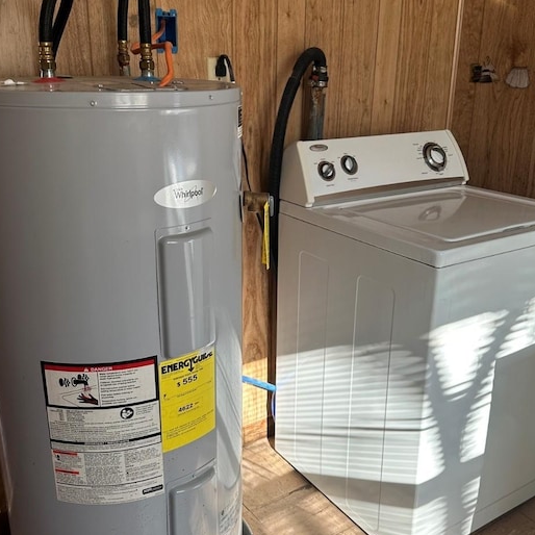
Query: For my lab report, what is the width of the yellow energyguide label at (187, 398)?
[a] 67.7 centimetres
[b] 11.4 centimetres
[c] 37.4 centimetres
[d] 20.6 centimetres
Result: [b]
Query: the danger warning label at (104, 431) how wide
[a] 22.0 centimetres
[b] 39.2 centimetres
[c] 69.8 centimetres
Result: [a]
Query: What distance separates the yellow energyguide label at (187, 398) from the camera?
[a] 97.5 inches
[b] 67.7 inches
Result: [b]
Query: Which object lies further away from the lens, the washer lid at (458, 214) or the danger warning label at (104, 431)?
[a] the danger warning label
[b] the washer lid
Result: [b]
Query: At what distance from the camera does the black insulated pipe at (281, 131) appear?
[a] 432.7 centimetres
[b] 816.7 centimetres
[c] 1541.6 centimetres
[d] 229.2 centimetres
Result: [d]
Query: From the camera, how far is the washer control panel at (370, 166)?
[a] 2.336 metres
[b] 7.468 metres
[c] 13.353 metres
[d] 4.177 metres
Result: [a]
